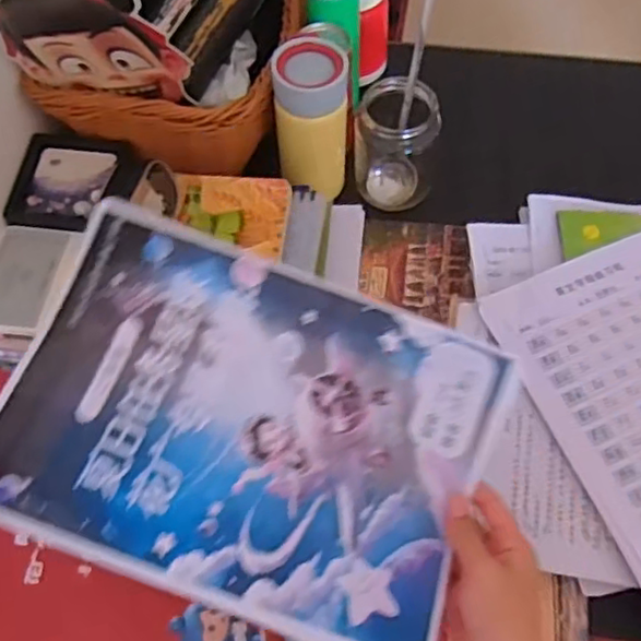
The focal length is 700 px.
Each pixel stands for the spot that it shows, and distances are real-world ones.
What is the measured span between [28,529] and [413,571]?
22.1 centimetres

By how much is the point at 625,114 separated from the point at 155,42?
493 mm

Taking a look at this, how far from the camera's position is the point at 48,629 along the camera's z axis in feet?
1.682

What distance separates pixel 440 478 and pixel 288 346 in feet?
0.417

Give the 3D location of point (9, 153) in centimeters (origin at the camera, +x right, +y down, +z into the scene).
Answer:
(-26.3, -14.1, 58.9)

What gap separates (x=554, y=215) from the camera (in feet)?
2.094

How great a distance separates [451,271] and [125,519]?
36.8 centimetres

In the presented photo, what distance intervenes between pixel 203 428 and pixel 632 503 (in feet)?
1.038

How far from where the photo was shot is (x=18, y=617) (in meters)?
0.514

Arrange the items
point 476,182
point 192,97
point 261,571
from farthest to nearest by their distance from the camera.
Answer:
point 476,182 > point 192,97 > point 261,571

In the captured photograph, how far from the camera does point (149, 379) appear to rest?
17.80 inches

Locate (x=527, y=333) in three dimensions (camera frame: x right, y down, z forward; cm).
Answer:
(17.3, 1.1, 57.8)

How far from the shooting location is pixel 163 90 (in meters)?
0.555

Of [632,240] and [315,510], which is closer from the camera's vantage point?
[315,510]

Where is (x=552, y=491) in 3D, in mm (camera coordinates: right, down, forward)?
(175, 129, 527)

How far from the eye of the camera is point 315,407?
45.1cm

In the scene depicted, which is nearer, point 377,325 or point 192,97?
point 377,325

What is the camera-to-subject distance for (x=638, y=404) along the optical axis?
54.6 cm

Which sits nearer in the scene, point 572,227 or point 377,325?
point 377,325

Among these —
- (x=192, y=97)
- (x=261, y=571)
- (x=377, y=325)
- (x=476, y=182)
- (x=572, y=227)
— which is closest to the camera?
(x=261, y=571)

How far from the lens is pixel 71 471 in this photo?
42.3 cm

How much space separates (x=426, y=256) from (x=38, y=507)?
1.292 feet

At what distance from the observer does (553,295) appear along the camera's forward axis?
595mm
